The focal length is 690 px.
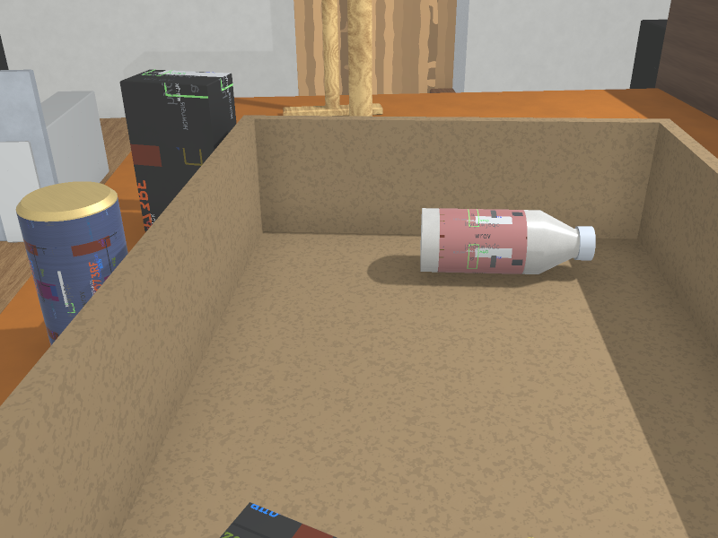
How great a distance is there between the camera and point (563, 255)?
23.53 inches

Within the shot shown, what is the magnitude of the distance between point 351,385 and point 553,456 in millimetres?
141

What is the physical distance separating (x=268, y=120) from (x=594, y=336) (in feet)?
1.15

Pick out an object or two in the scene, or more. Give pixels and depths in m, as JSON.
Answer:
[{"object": "bottle", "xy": [499, 241], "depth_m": 0.588}, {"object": "box", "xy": [174, 129], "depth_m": 0.655}, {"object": "can", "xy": [70, 246], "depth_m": 0.461}]

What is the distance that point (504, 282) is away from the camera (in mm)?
609

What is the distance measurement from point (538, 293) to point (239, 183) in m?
0.28

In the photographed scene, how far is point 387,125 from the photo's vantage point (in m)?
0.65

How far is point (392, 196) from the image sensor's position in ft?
2.24

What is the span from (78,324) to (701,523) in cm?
33.7

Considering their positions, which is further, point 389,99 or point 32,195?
point 389,99

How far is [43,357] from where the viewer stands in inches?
12.13

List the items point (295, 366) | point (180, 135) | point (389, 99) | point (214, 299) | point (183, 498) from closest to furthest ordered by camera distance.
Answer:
1. point (183, 498)
2. point (295, 366)
3. point (214, 299)
4. point (180, 135)
5. point (389, 99)

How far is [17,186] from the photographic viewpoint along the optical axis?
2.22m

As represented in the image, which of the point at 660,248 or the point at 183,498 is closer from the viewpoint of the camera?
the point at 183,498

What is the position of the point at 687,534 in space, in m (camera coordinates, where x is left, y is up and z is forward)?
(-0.171, -0.139, 0.362)

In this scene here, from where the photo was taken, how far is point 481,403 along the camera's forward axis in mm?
461

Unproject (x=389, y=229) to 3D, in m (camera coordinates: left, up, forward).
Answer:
(-0.030, 0.039, 0.700)

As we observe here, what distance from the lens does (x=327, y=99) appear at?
1.10 m
